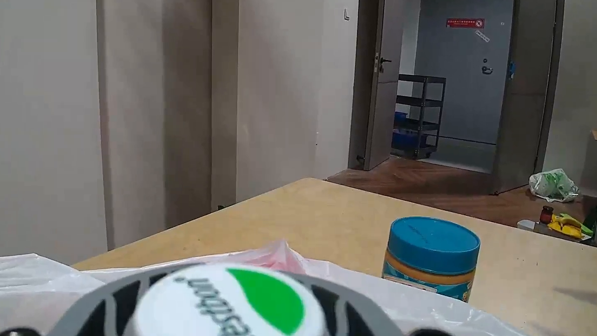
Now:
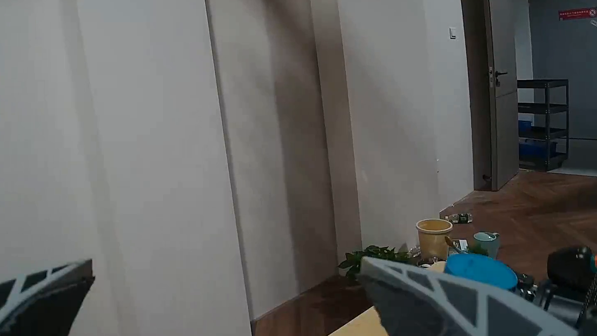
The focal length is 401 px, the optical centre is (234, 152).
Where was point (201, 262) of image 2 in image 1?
[56, 195]
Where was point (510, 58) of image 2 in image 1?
[396, 52]
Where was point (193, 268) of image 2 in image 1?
[46, 201]
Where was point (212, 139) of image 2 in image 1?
[83, 57]
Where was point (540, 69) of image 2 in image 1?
[421, 69]
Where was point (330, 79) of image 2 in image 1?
[223, 27]
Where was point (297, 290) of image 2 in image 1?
hidden
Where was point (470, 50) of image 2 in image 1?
[361, 35]
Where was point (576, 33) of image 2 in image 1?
[460, 40]
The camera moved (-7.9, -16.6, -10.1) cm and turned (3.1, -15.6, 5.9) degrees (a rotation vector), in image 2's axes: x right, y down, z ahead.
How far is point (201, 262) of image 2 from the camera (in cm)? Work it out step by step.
Same point in image 1: (56, 195)
Lens distortion: small
Without the rotation = (56, 195) rotated by (-3.1, 15.6, -5.9) degrees = (180, 225)
Shift in y = 225 - 262 = -37 px
Pixels from centre = 225 - 152 = 73 px
Depth = (focal length * move down - pixels from centre * move ahead) / shift = (401 * (-16.6) - 73 * (-10.1)) / (-37) = (-6656.6 - (-737.3)) / (-37) = -5919.3 / (-37) = 160.0 cm
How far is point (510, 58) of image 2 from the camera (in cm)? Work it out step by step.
Same point in image 1: (396, 52)
Lens distortion: too large to triangulate
Depth: about 353.9 cm
